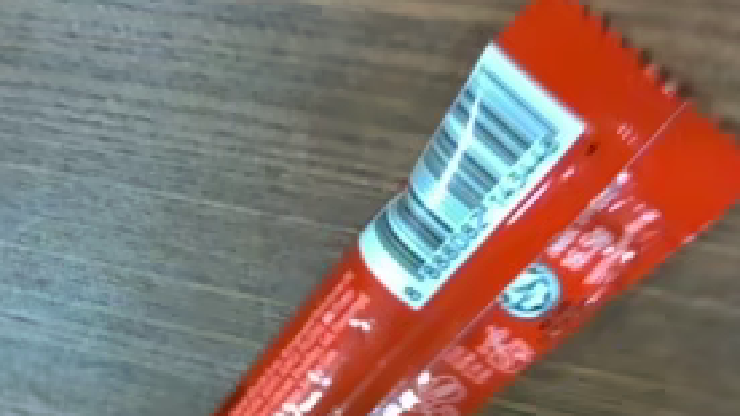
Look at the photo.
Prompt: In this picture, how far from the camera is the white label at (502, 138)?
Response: ~11.1 centimetres

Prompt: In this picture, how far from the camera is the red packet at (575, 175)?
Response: ~11.0 centimetres

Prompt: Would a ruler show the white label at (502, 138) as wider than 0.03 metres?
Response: No

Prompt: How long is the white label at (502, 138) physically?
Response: ~3.4 centimetres

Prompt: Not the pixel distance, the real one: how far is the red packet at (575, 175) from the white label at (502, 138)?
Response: ~1.0 centimetres

